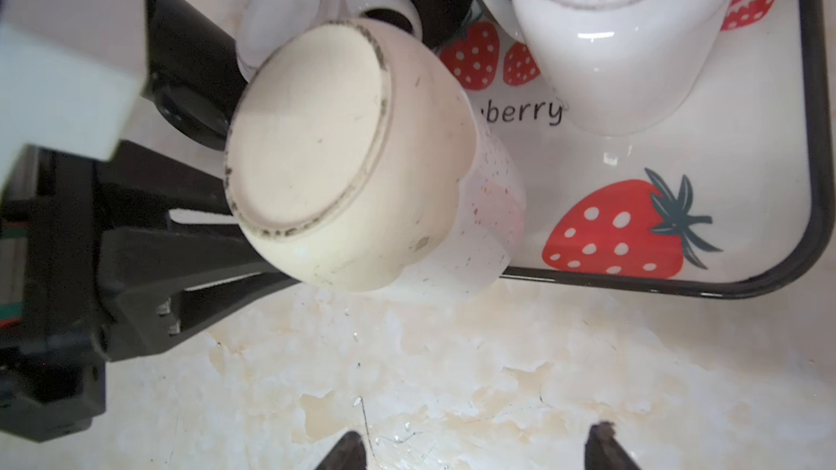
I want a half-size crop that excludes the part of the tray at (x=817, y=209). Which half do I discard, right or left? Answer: right
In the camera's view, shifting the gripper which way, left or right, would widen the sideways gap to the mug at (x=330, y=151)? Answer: right
